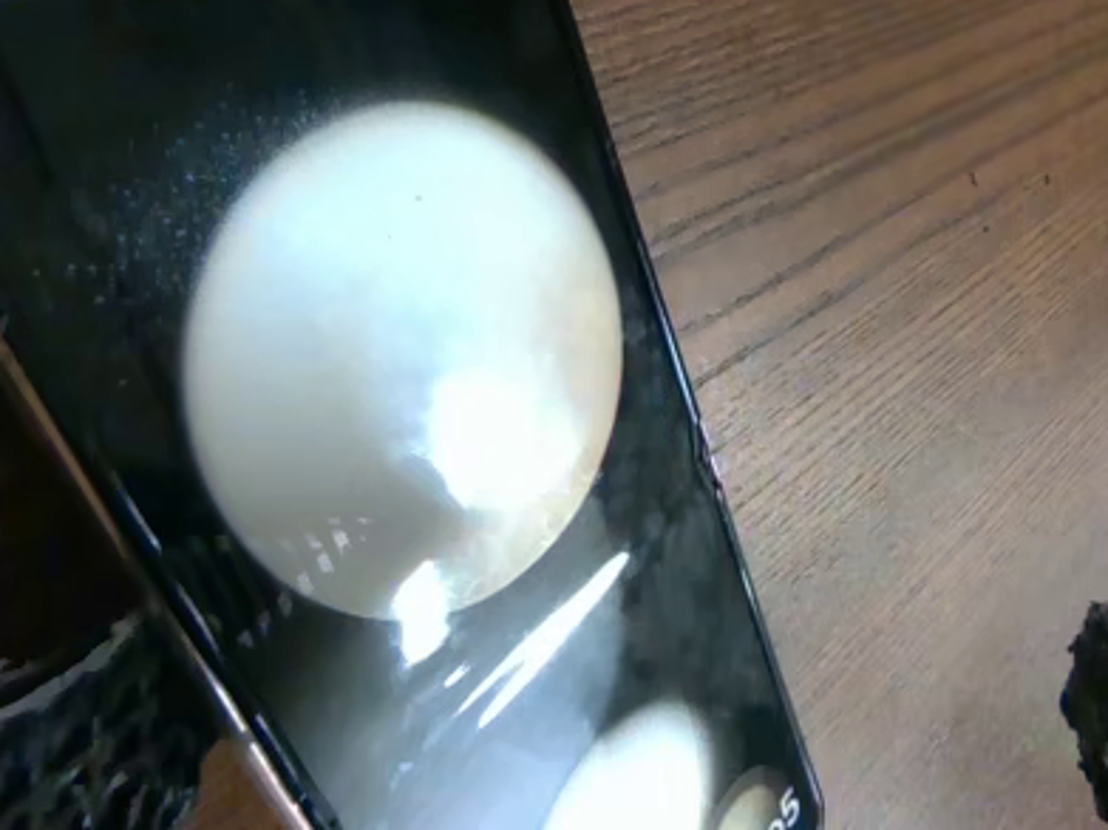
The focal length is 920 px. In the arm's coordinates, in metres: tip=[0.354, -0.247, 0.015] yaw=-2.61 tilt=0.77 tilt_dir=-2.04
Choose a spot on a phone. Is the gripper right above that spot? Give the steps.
Phone: at (236, 131)
Where the gripper would land: (561, 597)
Gap right in the image: about -0.035 m
Gap up in the image: about 0.051 m
Image right, in the arm's axes = (cos(yaw), sin(yaw)) = (cos(-2.61), sin(-2.61)) = (-0.862, -0.507)
Image up, in the arm's axes = (-sin(yaw), cos(yaw)) = (0.507, -0.862)
Move = gap right * image right + gap up * image up = -0.035 * (-0.862, -0.507) + 0.051 * (0.507, -0.862) = (0.056, -0.026) m
Target = tip + move = (0.354, -0.247) + (0.056, -0.026) = (0.410, -0.273) m
Distance to move = sqrt(0.056^2 + (-0.026)^2) = 0.062 m
Lined up (within 0.02 m)? 0.062 >= 0.02, so no
